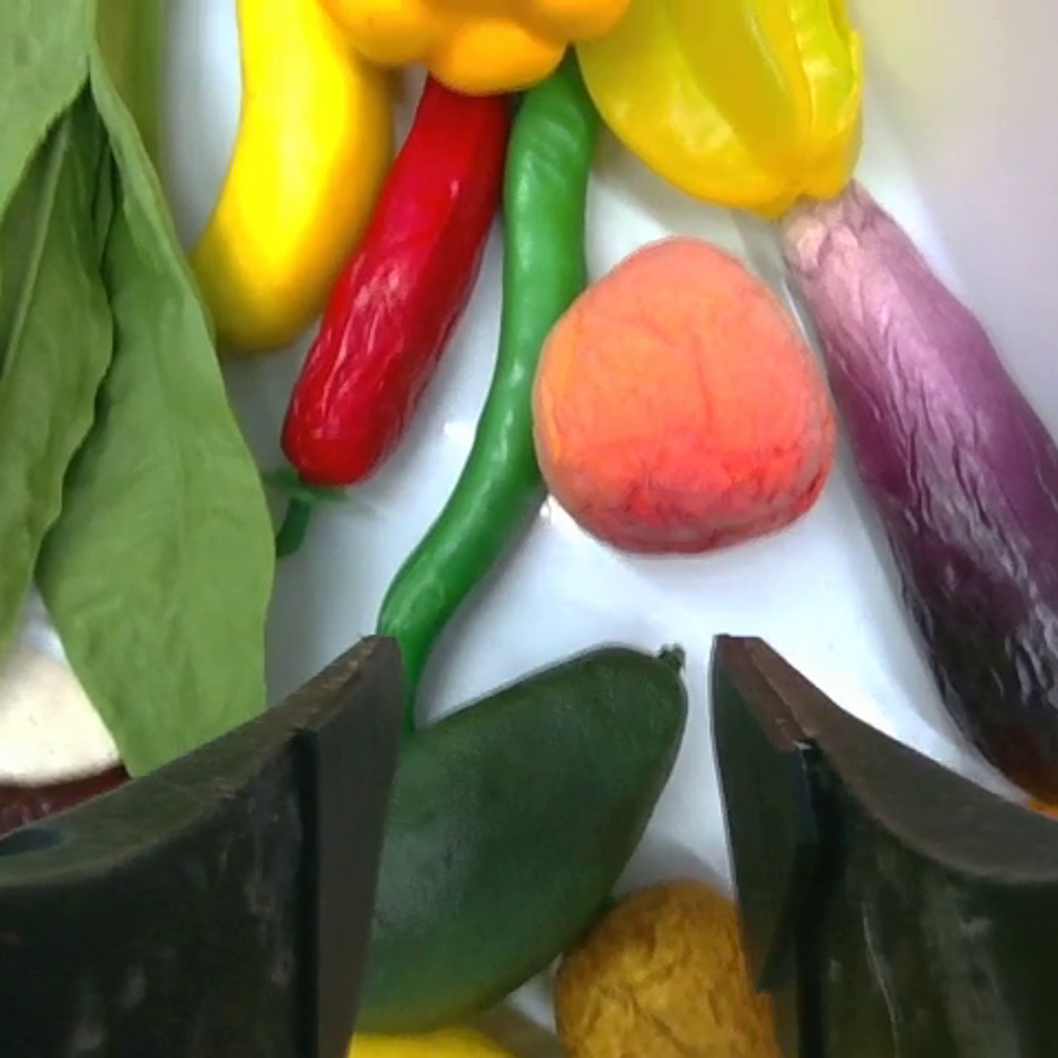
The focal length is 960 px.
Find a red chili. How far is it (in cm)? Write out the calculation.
Position in the image: (404, 285)
Edge pixels: (346, 264), (459, 314)
Size in the image = √((459 − 346)² + (314 − 264)²) = 124 px
Physical size ≈ 2.8 cm
Depth = focal length × physical size / size in the image = 960 × 2.8 / 124 = 21.7 cm
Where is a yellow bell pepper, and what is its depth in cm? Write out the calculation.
Position in the image: (721, 78)
Edge pixels: (598, 109), (860, 109)
Size in the image = 860 − 598 = 262 px
Physical size ≈ 5.6 cm
Depth = focal length × physical size / size in the image = 960 × 5.6 / 262 = 20.5 cm
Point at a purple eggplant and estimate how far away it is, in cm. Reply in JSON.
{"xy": [1012, 589], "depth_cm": 19.9}
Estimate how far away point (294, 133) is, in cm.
21.2
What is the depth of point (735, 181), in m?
0.205
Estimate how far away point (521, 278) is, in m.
0.225
